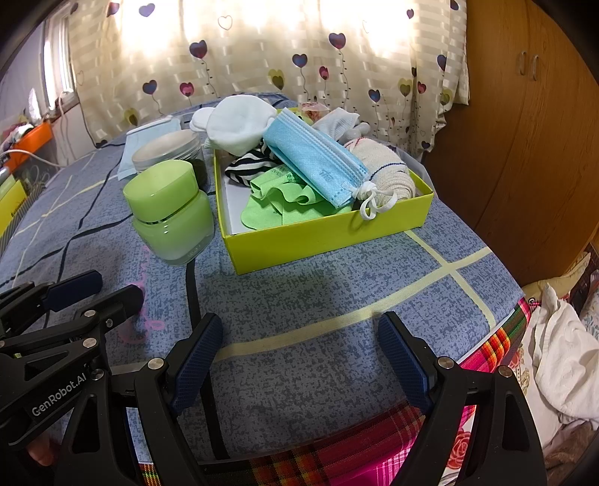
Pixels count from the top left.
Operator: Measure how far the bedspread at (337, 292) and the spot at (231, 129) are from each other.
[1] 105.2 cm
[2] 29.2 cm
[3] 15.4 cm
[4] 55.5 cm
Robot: 3
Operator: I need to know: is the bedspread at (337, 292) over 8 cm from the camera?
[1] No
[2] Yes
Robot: 2
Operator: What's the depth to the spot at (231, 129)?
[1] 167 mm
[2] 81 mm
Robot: 1
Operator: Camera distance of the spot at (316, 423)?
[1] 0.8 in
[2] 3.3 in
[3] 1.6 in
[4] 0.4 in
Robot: 2
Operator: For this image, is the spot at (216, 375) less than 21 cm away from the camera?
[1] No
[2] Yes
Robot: 2
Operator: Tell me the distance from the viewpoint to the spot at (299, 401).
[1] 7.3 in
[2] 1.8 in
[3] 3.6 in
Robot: 3
